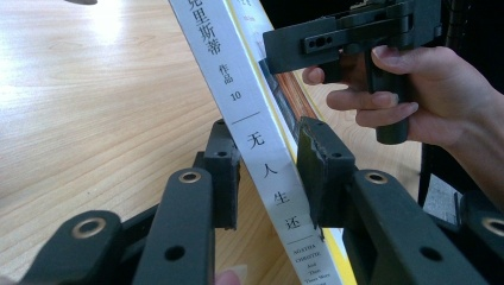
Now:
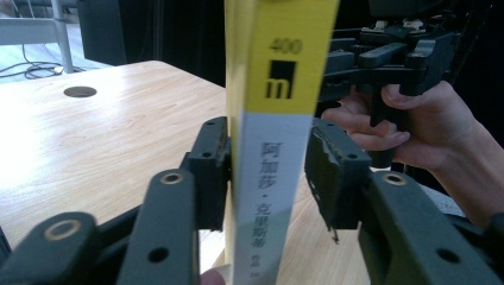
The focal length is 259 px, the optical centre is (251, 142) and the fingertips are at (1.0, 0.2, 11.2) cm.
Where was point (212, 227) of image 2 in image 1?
[390, 44]
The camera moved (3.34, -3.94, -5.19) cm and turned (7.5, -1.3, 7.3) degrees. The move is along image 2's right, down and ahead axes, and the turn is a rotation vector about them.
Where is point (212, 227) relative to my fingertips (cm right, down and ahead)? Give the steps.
In image 1: (390, 44)
Lens distortion: small
Without the rotation = (390, 44) rotated by (-7.5, 1.3, -7.3) degrees = (380, 64)
Shift in x = 380 − 212 = 168 px
Pixels from centre = 380 − 251 = 129 px
Depth = (focal length × move right − pixels from centre × move ahead) ÷ shift = (259 × 3.34 − 129 × (-5.19)) ÷ 168 = (865.06 − (-669.51)) ÷ 168 = 1534.57 ÷ 168 = 9.1 cm
Right of the camera = (x − centre x) × depth ÷ focal length = (212 − 251) × 9.1 ÷ 259 = -1.4 cm
Down from the camera = (y − centre y) × depth ÷ focal length = (227 − 142) × 9.1 ÷ 259 = 3.0 cm
Offset = (right, down, depth) − fingertips = (-1.4, 3.0, 9.1) − (1.0, 0.2, 11.2) = (-2.4, 2.8, -2.1) cm
Between the fingers? no
